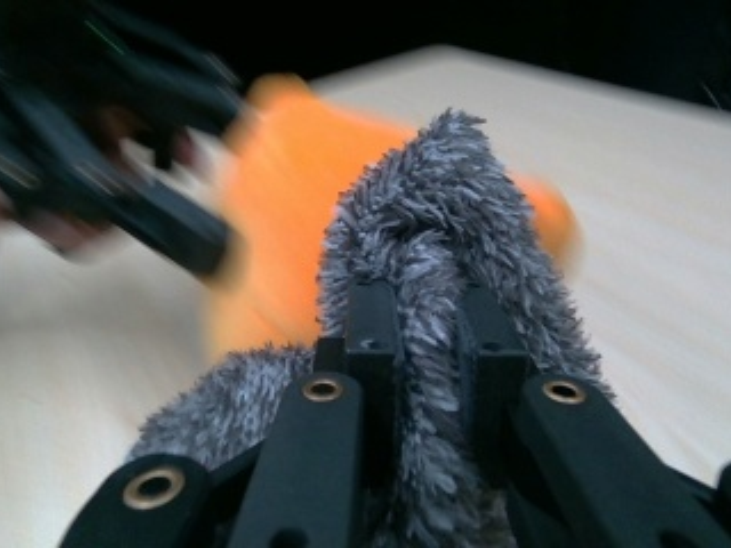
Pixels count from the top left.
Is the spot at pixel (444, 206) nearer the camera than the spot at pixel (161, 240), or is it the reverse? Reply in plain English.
It's the spot at pixel (444, 206).
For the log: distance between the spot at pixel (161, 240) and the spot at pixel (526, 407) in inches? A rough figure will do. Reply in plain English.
~5 in
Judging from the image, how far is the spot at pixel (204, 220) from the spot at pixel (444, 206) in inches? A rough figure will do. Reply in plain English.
Close to 3 in.
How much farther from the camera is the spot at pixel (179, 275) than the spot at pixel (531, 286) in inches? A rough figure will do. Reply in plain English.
9 in.
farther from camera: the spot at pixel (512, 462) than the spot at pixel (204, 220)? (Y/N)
N
